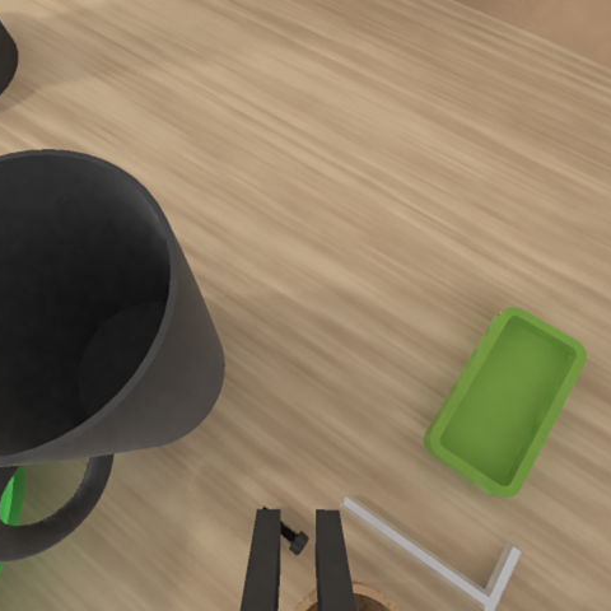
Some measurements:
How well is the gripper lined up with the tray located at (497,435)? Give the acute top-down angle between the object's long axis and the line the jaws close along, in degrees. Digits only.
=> 55
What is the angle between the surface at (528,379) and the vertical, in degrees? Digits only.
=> 90
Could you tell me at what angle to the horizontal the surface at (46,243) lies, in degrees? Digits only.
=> 86
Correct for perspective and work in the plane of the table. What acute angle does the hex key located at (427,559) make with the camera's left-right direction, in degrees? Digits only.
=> 33
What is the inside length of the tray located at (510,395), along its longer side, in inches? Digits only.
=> 3
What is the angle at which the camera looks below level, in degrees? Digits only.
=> 71
